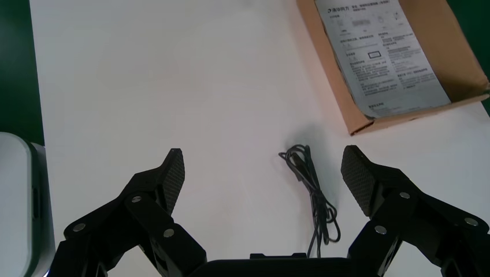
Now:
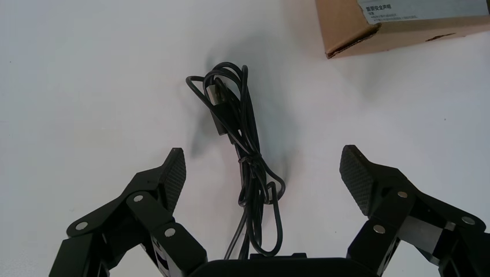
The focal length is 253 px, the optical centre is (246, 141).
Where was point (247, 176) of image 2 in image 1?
[315, 202]
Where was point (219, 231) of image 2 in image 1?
[301, 240]
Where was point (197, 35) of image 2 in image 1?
[279, 131]
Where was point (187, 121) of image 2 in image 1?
[278, 176]
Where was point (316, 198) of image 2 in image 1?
[358, 220]
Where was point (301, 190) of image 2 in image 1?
[347, 215]
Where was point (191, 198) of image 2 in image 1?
[283, 220]
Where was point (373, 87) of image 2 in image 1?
[382, 149]
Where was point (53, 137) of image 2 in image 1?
[214, 187]
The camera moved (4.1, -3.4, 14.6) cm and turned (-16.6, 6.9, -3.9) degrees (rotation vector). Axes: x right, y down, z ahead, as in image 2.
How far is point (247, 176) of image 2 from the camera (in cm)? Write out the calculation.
In image 1: (315, 202)
Lens distortion: small
Corrected for the turn = (315, 202) rotated by (16.6, -6.9, 3.9) degrees = (280, 130)
Parallax in y = 130 - 176 = -46 px
Pixels from centre = 130 - 141 = -11 px
Depth = (focal length * move down - pixels from centre * move ahead) / parallax = (253 * (-3.4) - (-11) * 14.6) / (-46) = (-860.2 - (-160.6)) / (-46) = -699.6 / (-46) = 15.2 cm
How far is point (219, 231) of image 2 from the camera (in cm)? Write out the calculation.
In image 1: (301, 240)
Lens distortion: small
Corrected for the turn = (301, 240) rotated by (16.6, -6.9, 3.9) degrees = (263, 163)
Parallax in y = 163 - 231 = -68 px
Pixels from centre = 163 - 141 = 22 px
Depth = (focal length * move down - pixels from centre * move ahead) / parallax = (253 * (-3.4) - 22 * 14.6) / (-68) = (-860.2 - 321.2) / (-68) = -1181.4 / (-68) = 17.4 cm
